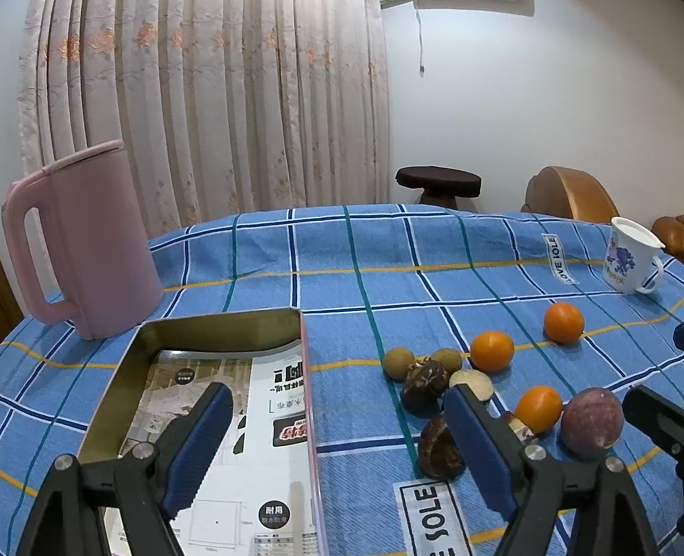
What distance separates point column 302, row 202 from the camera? 159.0 centimeters
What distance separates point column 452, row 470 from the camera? 15.0 centimeters
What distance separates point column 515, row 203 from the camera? 229.8 centimeters
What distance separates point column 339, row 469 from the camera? 16.7 centimeters
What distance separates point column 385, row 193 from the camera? 254.3 centimeters
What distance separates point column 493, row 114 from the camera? 204.4 centimeters
